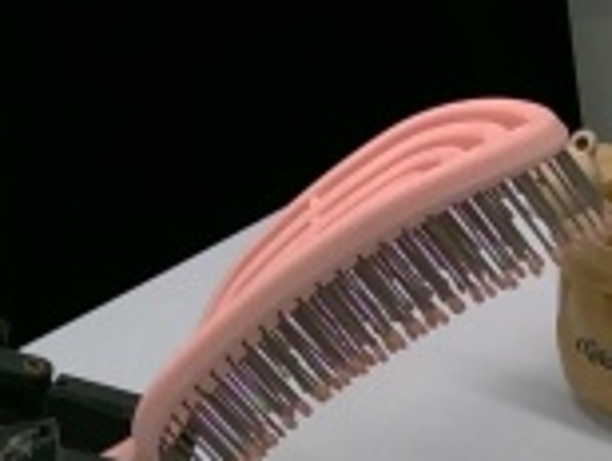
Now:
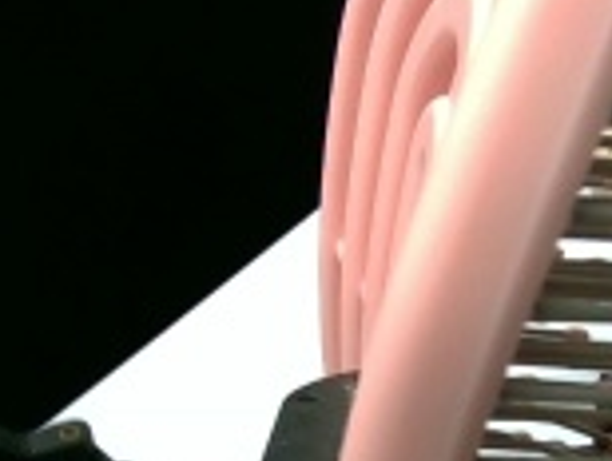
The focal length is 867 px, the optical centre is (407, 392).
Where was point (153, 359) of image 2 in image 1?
[84, 329]
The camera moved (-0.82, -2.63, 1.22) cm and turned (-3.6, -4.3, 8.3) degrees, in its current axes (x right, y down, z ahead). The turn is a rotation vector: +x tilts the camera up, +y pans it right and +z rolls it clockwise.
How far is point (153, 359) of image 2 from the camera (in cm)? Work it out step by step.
Same point in image 1: (84, 329)
Lens distortion: small
Corrected for the turn = (84, 329) rotated by (3.6, 4.3, -8.3) degrees = (145, 318)
Parallax in y = 318 - 359 = -41 px
Pixels from centre = 318 - 392 = -74 px
Depth = (focal length × move down - pixels from centre × move ahead) / parallax = (867 × (-2.63) - (-74) × 1.22) / (-41) = (-2280.21 - (-90.28)) / (-41) = -2189.93 / (-41) = 53.4 cm
